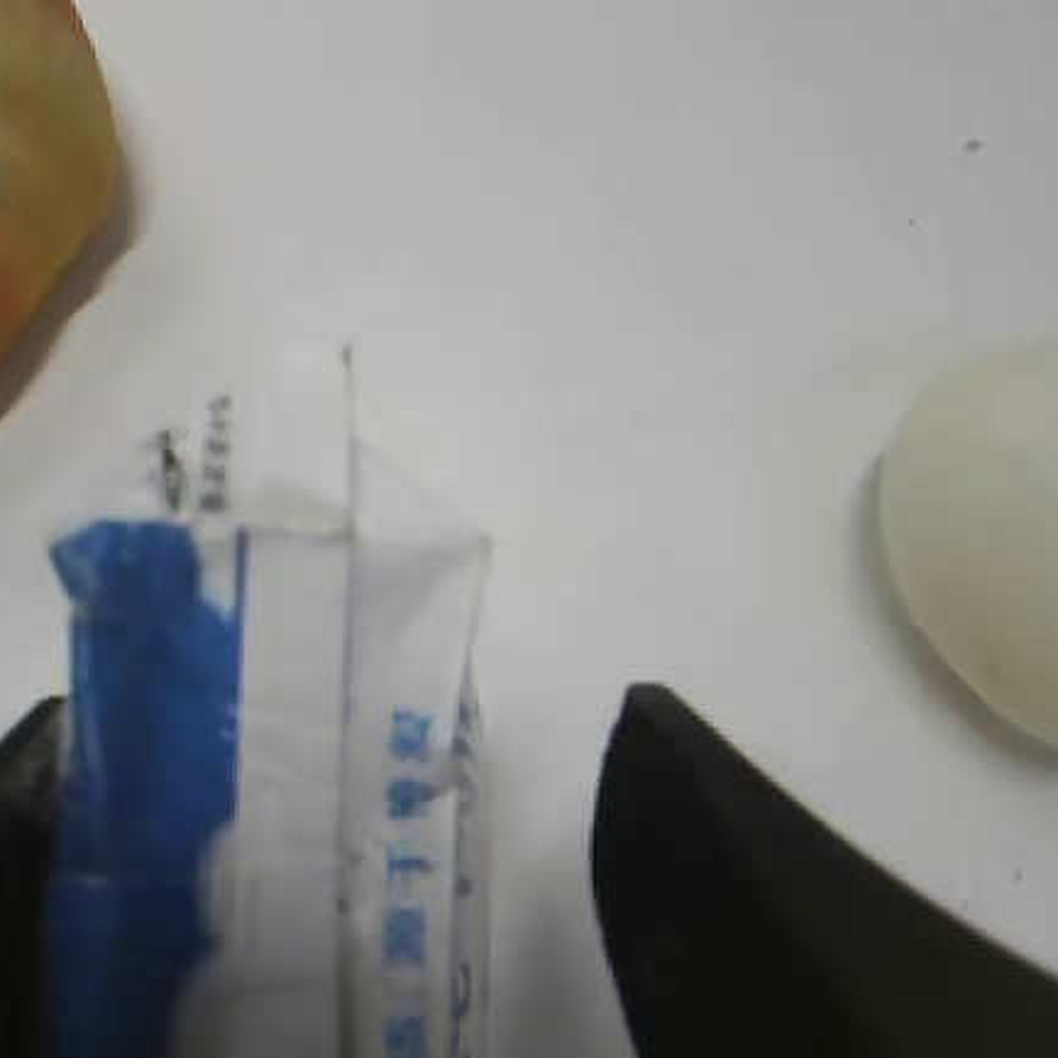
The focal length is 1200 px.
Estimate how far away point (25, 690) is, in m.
0.195
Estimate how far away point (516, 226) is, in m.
0.211
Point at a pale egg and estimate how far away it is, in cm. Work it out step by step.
Position in the image: (1020, 538)
Edges: (1010, 348), (1010, 724)
Apparent size = 724 - 348 = 376 px
True size ~ 5.3 cm
Distance from the camera = focal length * true size / apparent size = 1200 * 5.3 / 376 = 16.9 cm
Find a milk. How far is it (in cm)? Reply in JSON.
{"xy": [279, 809], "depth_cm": 8.8}
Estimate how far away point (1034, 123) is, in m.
0.212
